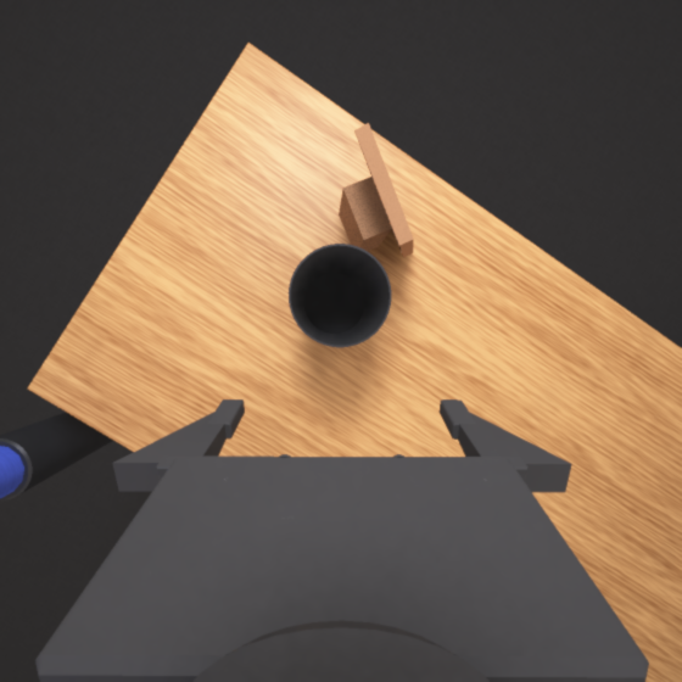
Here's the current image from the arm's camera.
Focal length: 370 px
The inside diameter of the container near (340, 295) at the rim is 10.3 centimeters.
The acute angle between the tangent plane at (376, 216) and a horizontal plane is 0°.
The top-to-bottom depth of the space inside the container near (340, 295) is 16.2 centimeters.
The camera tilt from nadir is 4°.
